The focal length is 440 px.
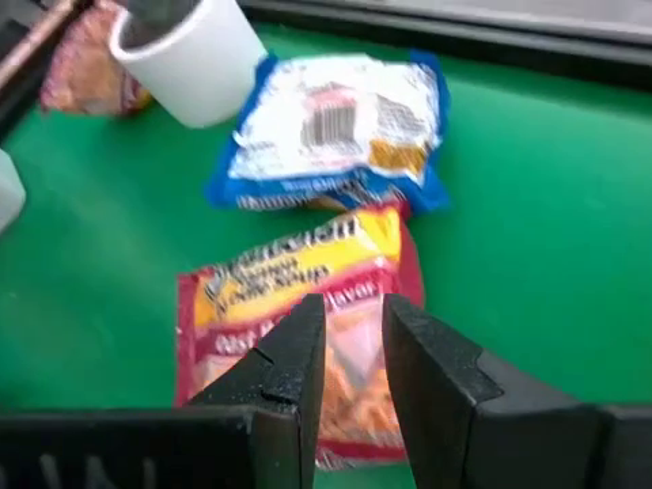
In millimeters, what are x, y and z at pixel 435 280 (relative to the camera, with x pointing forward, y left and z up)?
(223, -54, -18)

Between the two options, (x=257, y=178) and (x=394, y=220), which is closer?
(x=394, y=220)

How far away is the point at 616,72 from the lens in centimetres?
22.5

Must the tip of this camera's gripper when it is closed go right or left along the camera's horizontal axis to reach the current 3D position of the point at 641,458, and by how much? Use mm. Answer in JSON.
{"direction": "right", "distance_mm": 17}

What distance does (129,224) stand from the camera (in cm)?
33.9

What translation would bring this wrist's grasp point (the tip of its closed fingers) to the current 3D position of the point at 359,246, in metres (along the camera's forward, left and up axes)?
(0.091, -0.005, 0.018)

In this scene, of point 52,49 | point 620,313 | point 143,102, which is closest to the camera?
point 620,313

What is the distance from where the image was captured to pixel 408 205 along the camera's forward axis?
0.223 metres

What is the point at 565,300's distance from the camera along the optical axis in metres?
0.194

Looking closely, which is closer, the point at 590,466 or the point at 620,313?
the point at 590,466

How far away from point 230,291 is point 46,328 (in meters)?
0.189

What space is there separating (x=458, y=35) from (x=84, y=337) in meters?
0.311

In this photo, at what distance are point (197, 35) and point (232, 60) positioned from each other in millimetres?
33

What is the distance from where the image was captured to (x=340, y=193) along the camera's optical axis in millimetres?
251

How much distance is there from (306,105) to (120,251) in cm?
18.3

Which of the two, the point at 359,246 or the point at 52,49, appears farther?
the point at 52,49

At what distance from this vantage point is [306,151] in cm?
24.2

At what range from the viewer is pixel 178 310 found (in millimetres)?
264

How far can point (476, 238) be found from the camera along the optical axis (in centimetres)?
22.4

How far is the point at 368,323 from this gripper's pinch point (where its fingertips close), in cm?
6.8

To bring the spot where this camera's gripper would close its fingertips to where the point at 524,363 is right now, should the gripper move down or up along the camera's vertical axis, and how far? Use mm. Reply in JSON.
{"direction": "down", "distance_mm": 32}

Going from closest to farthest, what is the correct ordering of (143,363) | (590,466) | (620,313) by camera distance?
(590,466) < (620,313) < (143,363)

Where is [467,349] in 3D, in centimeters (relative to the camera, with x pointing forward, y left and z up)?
(7.7, -2.4, -1.8)

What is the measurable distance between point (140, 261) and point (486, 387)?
0.295 meters

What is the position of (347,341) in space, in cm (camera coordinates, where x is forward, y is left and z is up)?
(17.4, -0.8, -3.8)

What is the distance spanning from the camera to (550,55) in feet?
0.794

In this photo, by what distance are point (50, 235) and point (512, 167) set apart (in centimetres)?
36.3
